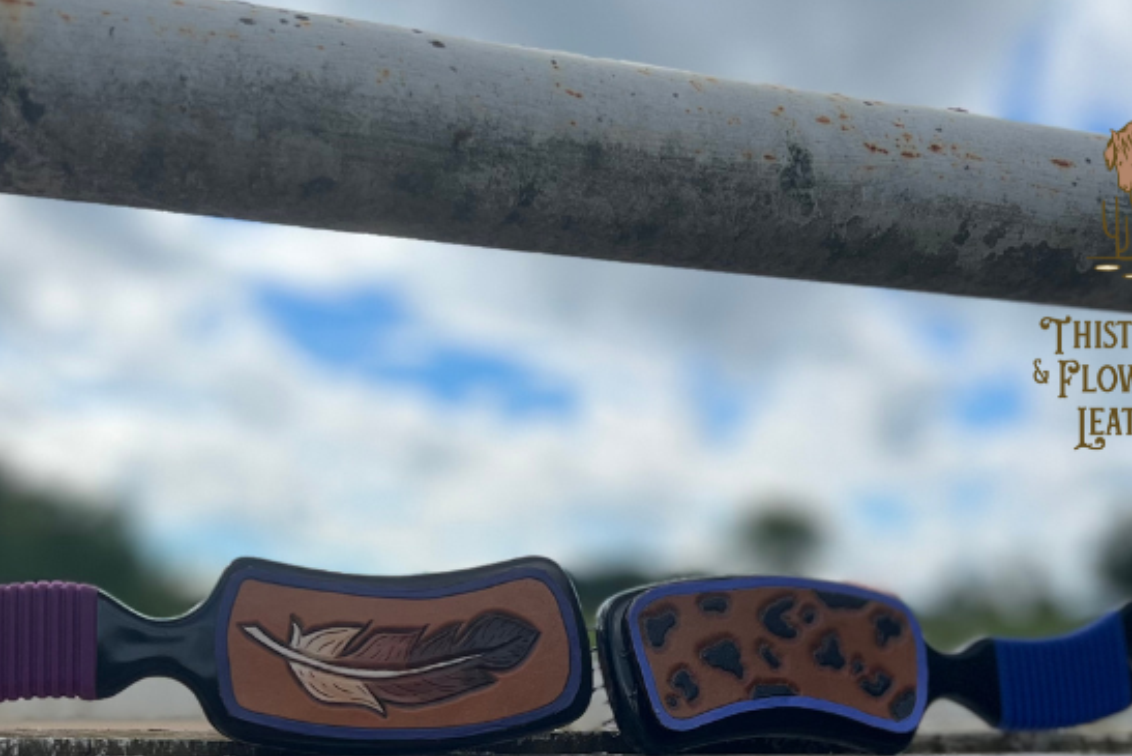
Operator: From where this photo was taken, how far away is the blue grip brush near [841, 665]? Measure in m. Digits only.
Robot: 0.603
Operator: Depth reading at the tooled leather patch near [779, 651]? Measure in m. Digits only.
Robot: 0.595
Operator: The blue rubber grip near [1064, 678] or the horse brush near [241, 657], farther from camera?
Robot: blue rubber grip
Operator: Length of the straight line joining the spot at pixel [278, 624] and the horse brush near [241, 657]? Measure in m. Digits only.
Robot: 0.015
